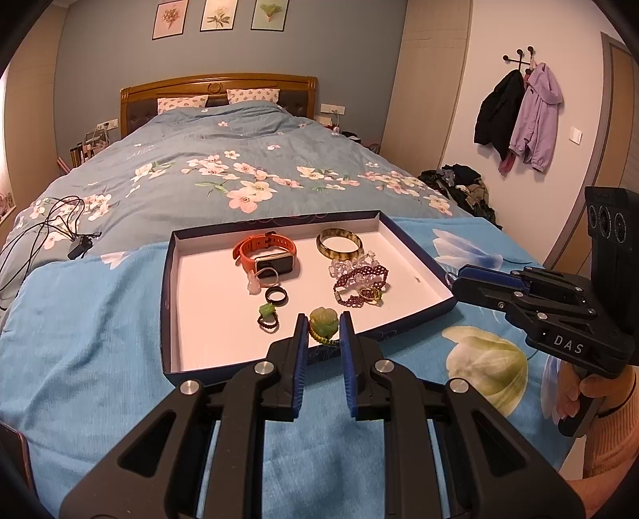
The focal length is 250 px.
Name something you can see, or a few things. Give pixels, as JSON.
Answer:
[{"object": "green flower ring", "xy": [323, 323]}, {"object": "purple beaded bracelet", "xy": [359, 281]}, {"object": "orange watch", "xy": [265, 252]}, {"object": "bangle", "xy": [339, 242]}]

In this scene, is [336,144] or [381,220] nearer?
[381,220]

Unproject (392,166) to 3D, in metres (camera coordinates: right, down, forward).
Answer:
(0.331, -0.426, 1.070)

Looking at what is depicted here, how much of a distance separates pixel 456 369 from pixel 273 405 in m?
0.206

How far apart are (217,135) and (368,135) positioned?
72.60 inches

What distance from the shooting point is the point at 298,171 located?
33.55 inches

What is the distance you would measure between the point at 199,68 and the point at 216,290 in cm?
224.5

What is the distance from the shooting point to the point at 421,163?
6.635ft

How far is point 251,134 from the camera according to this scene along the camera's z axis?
1285 millimetres

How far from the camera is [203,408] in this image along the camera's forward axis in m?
0.062

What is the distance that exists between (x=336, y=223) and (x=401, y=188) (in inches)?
23.44

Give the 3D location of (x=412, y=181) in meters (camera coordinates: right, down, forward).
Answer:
(0.370, -0.311, 0.933)

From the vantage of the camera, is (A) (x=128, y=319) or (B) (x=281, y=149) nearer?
(A) (x=128, y=319)

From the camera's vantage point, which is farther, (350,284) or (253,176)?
(253,176)

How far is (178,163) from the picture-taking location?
622mm

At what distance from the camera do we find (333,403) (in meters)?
0.166

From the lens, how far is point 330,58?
5.764ft

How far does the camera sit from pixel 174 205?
1.458 feet
